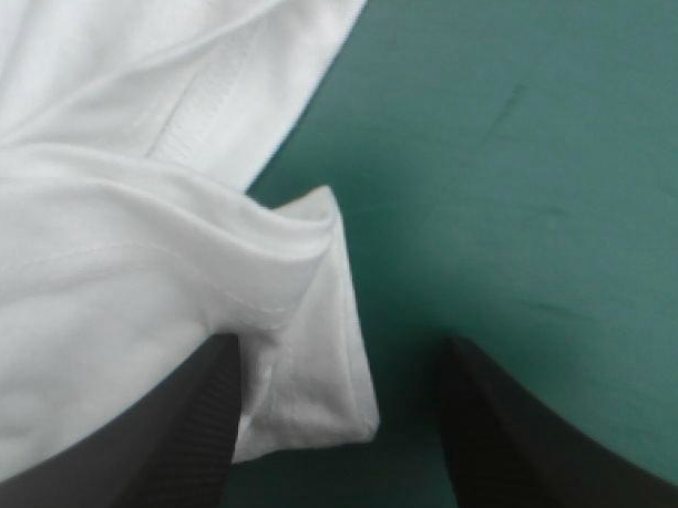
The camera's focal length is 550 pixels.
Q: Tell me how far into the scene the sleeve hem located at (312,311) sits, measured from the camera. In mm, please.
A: Approx. 122 millimetres.
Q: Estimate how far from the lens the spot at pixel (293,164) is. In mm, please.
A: Approx. 122 millimetres.
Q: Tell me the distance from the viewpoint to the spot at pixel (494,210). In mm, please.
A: Approx. 122 millimetres.
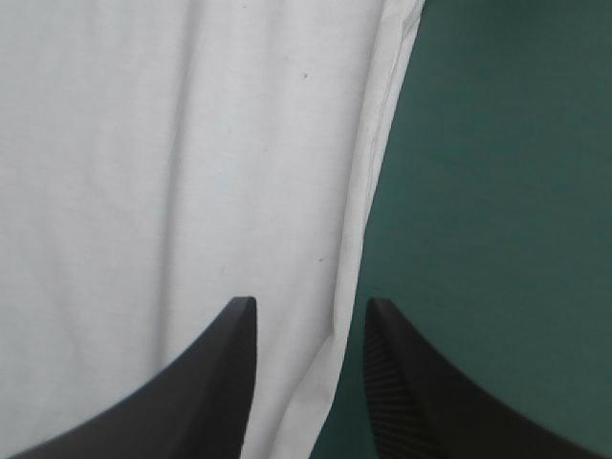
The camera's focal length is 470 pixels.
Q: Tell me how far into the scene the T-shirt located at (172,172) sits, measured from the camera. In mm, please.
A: Approx. 275 millimetres.
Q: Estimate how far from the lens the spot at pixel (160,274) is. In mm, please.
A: Approx. 259 millimetres.
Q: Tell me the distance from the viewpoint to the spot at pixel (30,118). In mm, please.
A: Approx. 290 millimetres.
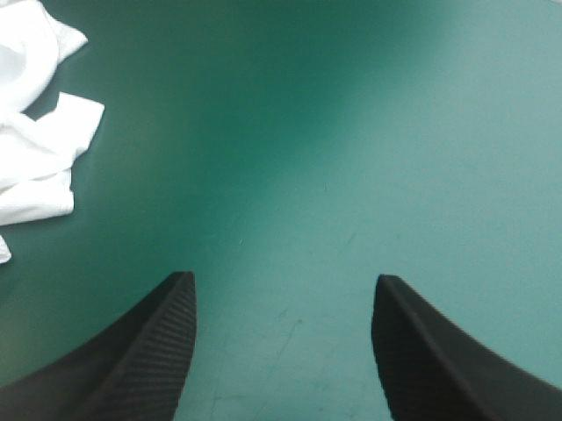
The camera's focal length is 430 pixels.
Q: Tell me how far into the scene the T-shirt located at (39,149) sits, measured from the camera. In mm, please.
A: Approx. 369 millimetres.
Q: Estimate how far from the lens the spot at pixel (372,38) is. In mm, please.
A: Approx. 486 millimetres.
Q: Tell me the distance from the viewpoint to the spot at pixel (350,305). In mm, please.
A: Approx. 321 millimetres.
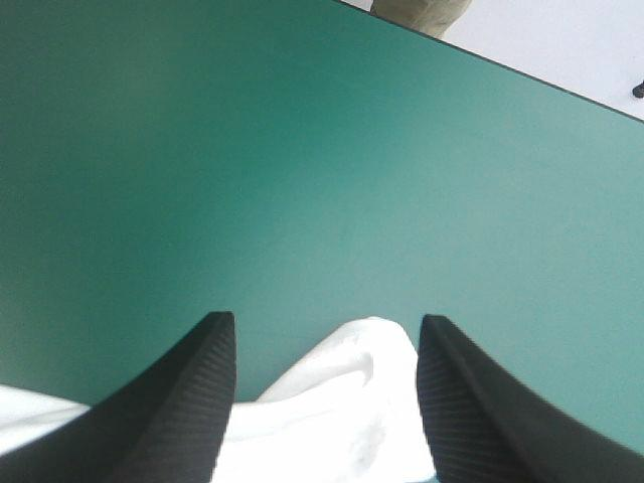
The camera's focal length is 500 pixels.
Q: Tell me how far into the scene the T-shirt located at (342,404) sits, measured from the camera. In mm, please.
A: Approx. 270 millimetres.
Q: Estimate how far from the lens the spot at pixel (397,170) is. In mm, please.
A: Approx. 309 millimetres.
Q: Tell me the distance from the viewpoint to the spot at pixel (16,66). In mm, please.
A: Approx. 332 millimetres.
